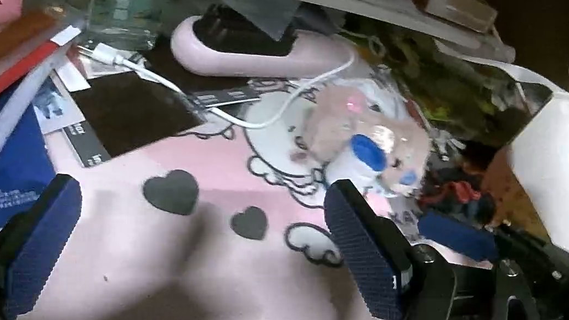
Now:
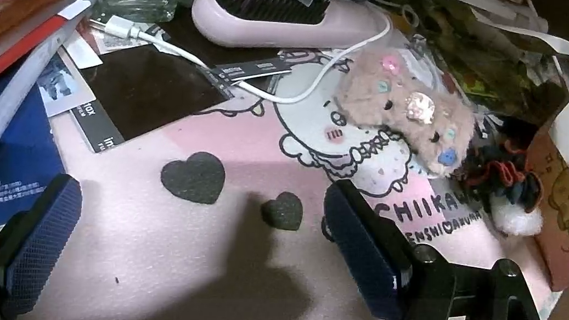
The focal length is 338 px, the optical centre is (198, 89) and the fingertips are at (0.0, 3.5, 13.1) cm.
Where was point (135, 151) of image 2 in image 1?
[119, 167]
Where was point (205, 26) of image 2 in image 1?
[182, 56]
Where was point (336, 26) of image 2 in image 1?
[304, 57]
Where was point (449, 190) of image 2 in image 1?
[407, 208]
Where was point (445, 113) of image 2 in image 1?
[403, 139]
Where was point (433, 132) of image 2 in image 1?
[393, 158]
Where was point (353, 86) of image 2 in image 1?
[317, 113]
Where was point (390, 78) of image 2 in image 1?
[353, 106]
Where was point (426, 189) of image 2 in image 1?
[383, 207]
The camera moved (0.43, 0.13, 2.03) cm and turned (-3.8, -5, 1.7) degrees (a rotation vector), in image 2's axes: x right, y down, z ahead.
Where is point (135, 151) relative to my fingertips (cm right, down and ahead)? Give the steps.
Match in image 1: (119, 167)
Lens distortion: too large to triangulate
Depth ≈ 14.4 cm
Right of the camera = (x − centre x) × depth ÷ focal length = (135 − 198) × 14.4 ÷ 338 = -2.7 cm
Down from the camera = (y − centre y) × depth ÷ focal length = (151 − 89) × 14.4 ÷ 338 = 2.6 cm
From the fingertips = (right, down, depth) − fingertips = (-2.7, 2.6, 14.4) − (0.0, 3.5, 13.1) = (-2.7, -0.9, 1.3) cm
Between the fingers? no
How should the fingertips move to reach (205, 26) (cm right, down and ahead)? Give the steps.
Match in image 1: (182, 56)
Lens distortion: small
Corrected for the turn = (182, 56) rotated by (3.8, 5, -1.7) degrees = (210, 33)
Shift in y = 33 − 26 = 7 px, too small to triangulate
Depth ≈ 19.8 cm
Right of the camera = (x − centre x) × depth ÷ focal length = (205 − 198) × 19.8 ÷ 338 = 0.4 cm
Down from the camera = (y − centre y) × depth ÷ focal length = (26 − 89) × 19.8 ÷ 338 = -3.7 cm
From the fingertips = (right, down, depth) − fingertips = (0.4, -3.7, 19.8) − (0.0, 3.5, 13.1) = (0.4, -7.2, 6.7) cm
Between the fingers? no
